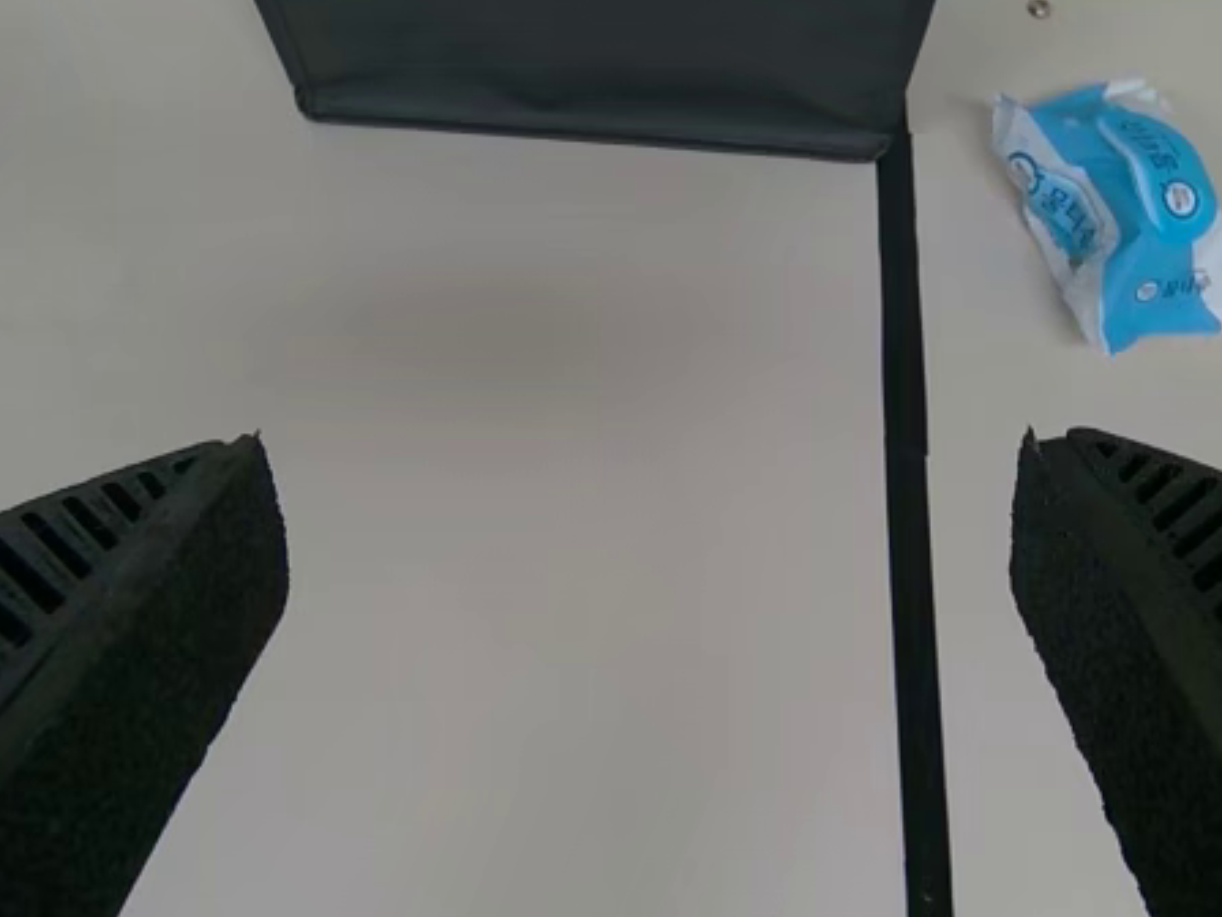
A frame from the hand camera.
(1) Is the blue-white packet at (1125, 219) small enough across to fit a 4 cm opening?
(1) No (2) Yes
Solution: (1) No
(2) So how far away from us is the blue-white packet at (1125, 219) in this picture?
(1) 102.0 cm (2) 46.4 cm
Solution: (2) 46.4 cm
(3) Estimate the true distance between the blue-white packet at (1125, 219) and the black strip at (896, 178).
(1) 24.0 cm (2) 11.7 cm
Solution: (2) 11.7 cm
